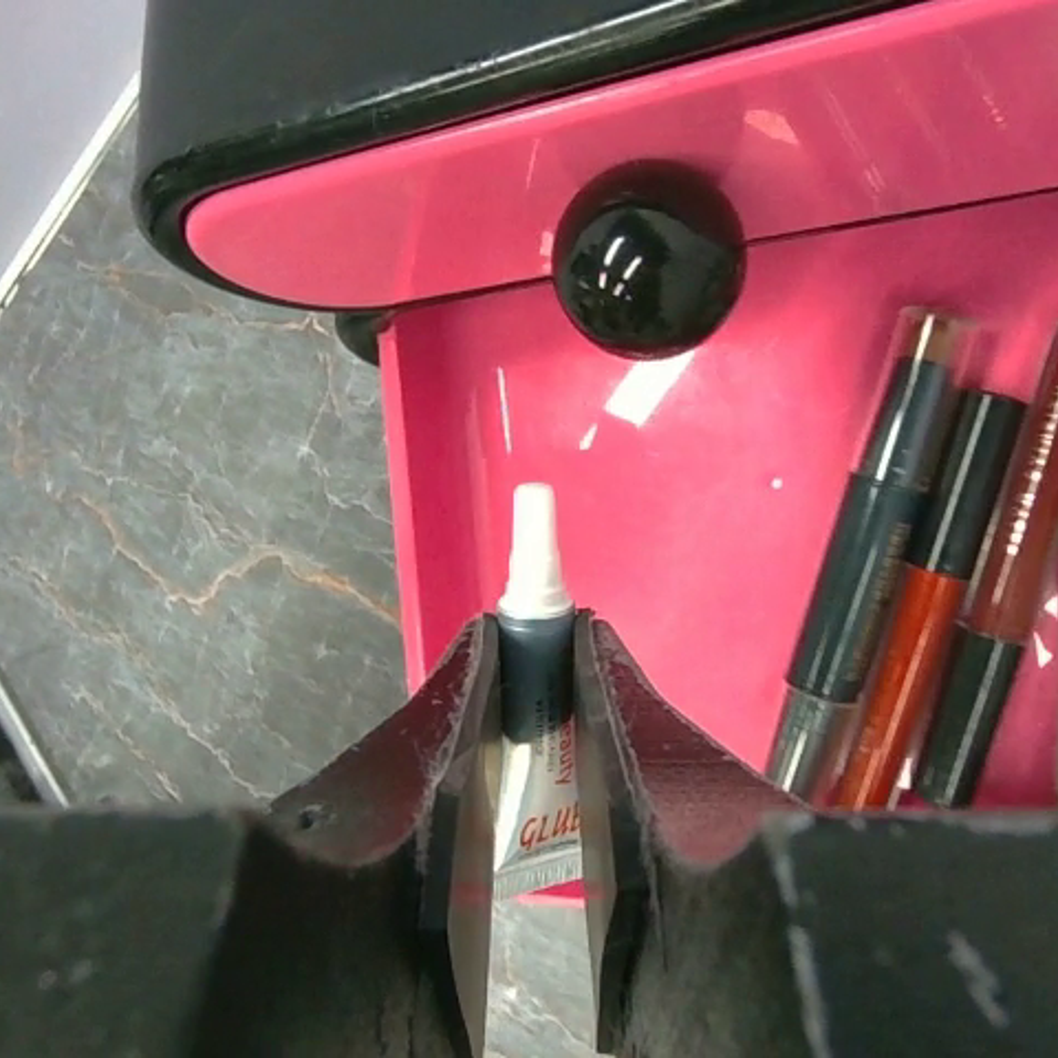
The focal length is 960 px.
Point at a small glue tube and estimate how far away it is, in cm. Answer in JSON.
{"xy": [534, 607], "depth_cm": 14.1}
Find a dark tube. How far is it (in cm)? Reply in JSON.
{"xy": [878, 554], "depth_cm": 20.4}
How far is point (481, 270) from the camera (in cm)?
18.4
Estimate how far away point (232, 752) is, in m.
0.367
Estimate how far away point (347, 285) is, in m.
0.192
